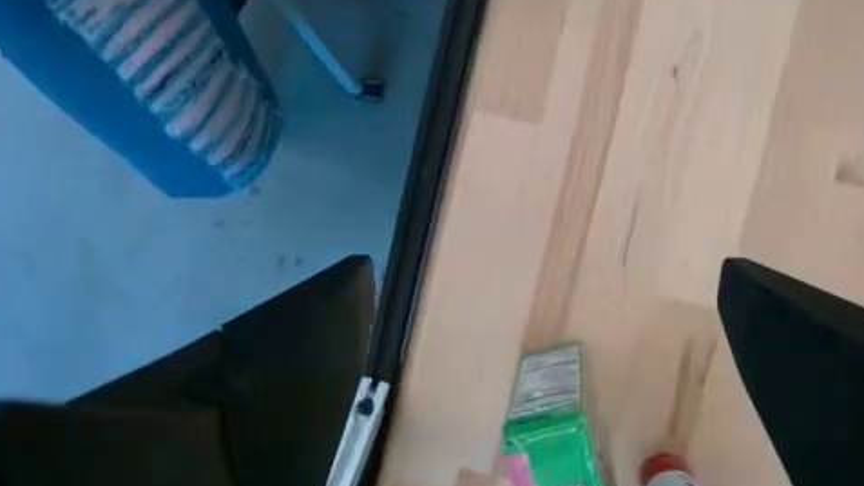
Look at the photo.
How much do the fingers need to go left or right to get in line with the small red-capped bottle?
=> right: 92 millimeters
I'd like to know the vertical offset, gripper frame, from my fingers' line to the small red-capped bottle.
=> down: 234 millimeters
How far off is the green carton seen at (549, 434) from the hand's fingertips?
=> 182 millimeters
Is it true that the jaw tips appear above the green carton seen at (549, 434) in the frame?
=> yes
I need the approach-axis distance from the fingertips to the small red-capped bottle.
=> 171 millimeters
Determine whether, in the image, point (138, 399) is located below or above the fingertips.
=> below
